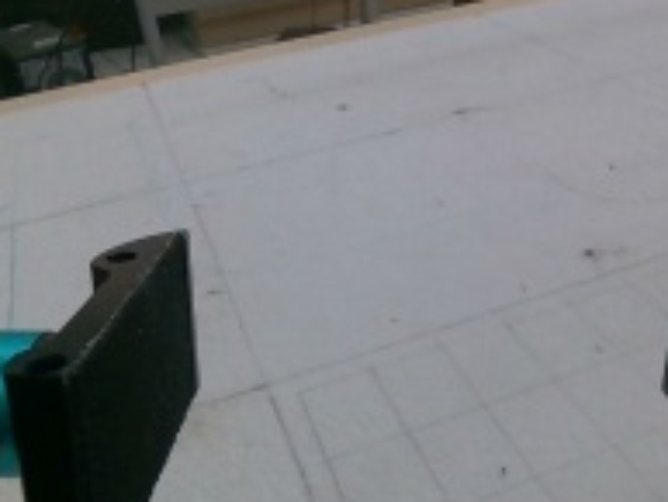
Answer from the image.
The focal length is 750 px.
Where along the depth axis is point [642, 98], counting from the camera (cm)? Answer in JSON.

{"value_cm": 31.9}

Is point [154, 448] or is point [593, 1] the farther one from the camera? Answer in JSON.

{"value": "point [593, 1]"}

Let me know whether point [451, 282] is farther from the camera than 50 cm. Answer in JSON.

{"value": false}

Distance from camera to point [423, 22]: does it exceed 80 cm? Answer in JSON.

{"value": false}

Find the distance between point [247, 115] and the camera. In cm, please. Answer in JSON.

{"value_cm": 35.1}

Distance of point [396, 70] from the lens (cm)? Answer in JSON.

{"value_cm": 37.9}

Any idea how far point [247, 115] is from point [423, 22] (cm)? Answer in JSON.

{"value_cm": 14.8}

